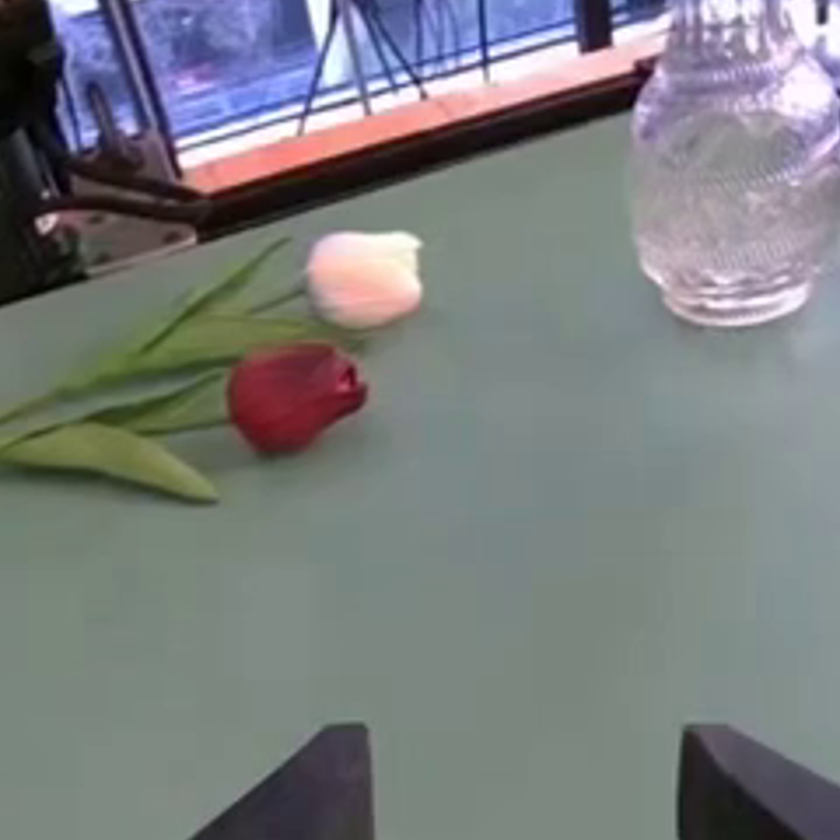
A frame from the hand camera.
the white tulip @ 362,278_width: 44 millimetres.
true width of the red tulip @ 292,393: 45 millimetres.
